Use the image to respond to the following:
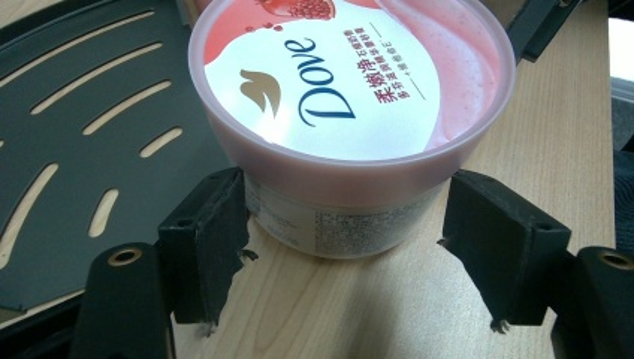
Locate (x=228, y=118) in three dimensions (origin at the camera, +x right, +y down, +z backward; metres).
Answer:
(-0.020, -0.014, -0.073)

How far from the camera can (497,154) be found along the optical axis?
0.165m

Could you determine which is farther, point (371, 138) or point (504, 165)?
point (504, 165)

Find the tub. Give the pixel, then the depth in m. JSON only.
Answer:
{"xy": [352, 97], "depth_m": 0.076}

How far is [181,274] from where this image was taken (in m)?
0.067

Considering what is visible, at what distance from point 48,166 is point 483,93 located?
20.1 centimetres

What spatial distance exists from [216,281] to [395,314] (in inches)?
3.24

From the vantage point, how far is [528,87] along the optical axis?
19.0 centimetres

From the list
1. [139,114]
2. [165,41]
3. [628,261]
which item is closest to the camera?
[628,261]

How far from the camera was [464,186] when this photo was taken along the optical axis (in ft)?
0.273

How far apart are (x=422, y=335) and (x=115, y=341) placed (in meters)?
0.109

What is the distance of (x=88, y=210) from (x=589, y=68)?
294 mm

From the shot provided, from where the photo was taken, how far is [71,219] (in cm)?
15.0

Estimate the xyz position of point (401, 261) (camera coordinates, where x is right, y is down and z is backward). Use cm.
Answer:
(3.7, 3.5, -13.8)

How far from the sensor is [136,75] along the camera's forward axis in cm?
20.1

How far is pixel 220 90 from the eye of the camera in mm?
77

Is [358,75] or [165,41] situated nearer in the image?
[358,75]

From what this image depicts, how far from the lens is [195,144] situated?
171 mm
